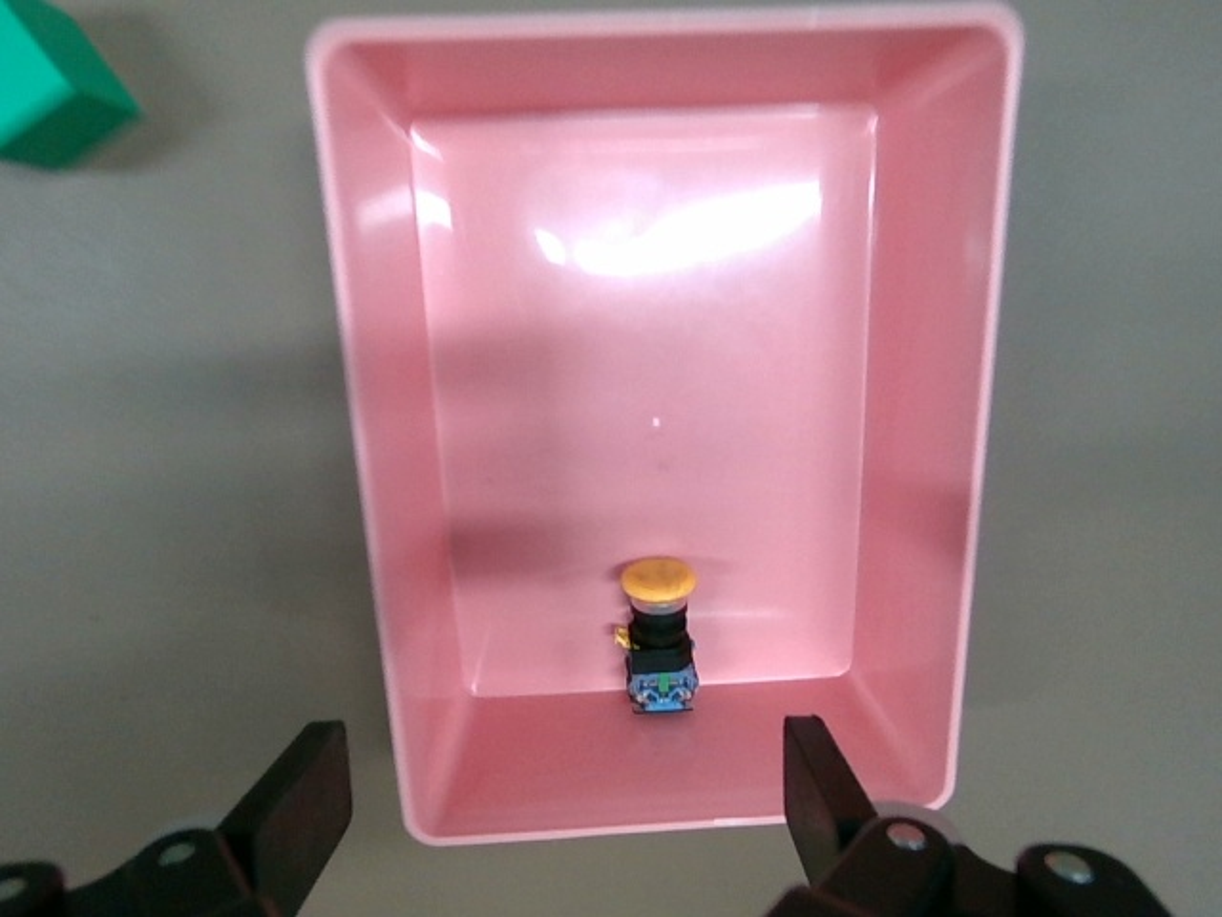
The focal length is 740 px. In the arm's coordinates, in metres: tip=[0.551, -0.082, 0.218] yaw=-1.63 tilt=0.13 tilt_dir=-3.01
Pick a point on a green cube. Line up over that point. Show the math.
Green cube: pixel (65, 104)
Going straight down, the gripper lands at: (579, 471)
Error right in the image ≈ -0.202 m
Error up in the image ≈ 0.170 m
Image right, in the arm's axes = (cos(yaw), sin(yaw)) = (cos(-1.63), sin(-1.63)) = (-0.059, -0.998)
Image up, in the arm's axes = (-sin(yaw), cos(yaw)) = (0.998, -0.059)
Move = error right · image right + error up · image up = -0.202 · (-0.059, -0.998) + 0.170 · (0.998, -0.059) = (0.182, 0.192) m
Target = tip + move = (0.551, -0.082) + (0.182, 0.192) = (0.733, 0.110) m
Length of the move = √(0.182² + 0.192²) = 0.265 m
Lined up to begin with (within 0.02 m)? 0.265 ≥ 0.02, so no
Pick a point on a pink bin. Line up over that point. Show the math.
Pink bin: pixel (669, 262)
Going straight down, the gripper lands at: (579, 471)
Error right in the image ≈ 0.046 m
Error up in the image ≈ 0.105 m
Image right, in the arm's axes = (cos(yaw), sin(yaw)) = (cos(-1.63), sin(-1.63)) = (-0.059, -0.998)
Image up, in the arm's axes = (-sin(yaw), cos(yaw)) = (0.998, -0.059)
Move = error right · image right + error up · image up = 0.046 · (-0.059, -0.998) + 0.105 · (0.998, -0.059) = (0.102, -0.052) m
Target = tip + move = (0.551, -0.082) + (0.102, -0.052) = (0.653, -0.134) m
Length of the move = √(0.102² + (-0.052)²) = 0.114 m
Lined up to begin with (within 0.02 m)? 0.114 ≥ 0.02, so no
